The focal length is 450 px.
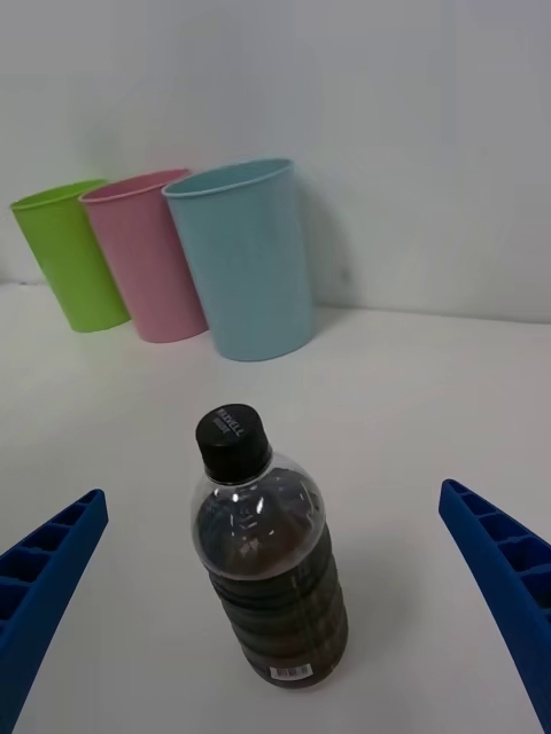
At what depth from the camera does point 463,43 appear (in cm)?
44.1

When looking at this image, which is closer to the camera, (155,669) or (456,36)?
(155,669)

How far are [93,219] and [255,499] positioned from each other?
0.530 meters

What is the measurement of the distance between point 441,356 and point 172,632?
0.399m

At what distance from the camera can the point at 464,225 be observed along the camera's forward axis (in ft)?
1.747

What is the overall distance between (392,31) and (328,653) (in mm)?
562

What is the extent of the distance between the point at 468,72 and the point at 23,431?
2.104ft

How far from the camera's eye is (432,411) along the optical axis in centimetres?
45.2

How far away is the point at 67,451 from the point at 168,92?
1.655ft

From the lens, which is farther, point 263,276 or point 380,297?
point 380,297

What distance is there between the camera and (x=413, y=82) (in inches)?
18.81

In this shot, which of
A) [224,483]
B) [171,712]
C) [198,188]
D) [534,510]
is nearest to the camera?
[224,483]

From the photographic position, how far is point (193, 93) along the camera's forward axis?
609mm

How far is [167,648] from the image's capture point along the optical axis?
0.302 metres

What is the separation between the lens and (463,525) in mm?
126

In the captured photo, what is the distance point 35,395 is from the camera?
0.630 metres

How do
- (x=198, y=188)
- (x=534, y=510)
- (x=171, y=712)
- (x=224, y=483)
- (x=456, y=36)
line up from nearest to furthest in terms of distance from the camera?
(x=224, y=483), (x=171, y=712), (x=534, y=510), (x=456, y=36), (x=198, y=188)

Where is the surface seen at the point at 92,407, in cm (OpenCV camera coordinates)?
(-22.8, 4.8, 57.5)

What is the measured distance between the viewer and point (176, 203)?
19.76 inches

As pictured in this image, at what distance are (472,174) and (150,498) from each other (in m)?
0.485

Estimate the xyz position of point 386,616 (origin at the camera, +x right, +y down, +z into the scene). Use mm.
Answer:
(76, 161, 293)

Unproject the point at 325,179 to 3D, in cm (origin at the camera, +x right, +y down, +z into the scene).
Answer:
(7.1, -24.8, 58.4)
